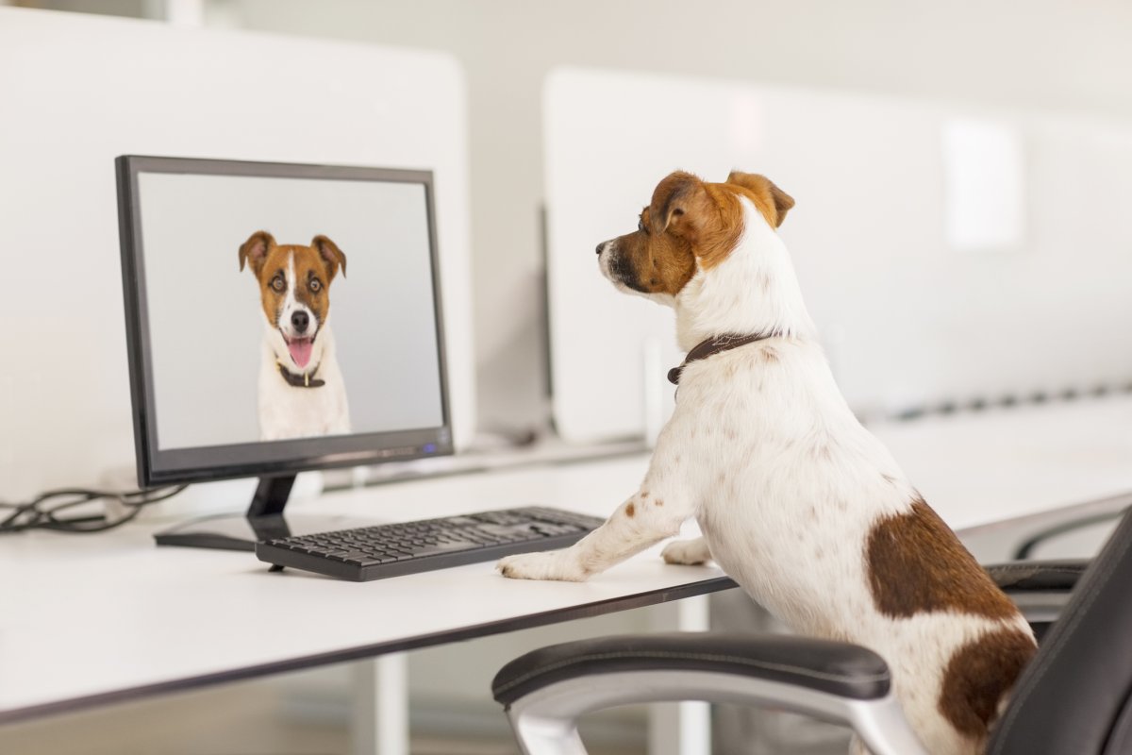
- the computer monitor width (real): 0.40 m
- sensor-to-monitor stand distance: 2.16 m
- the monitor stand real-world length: 0.24 m
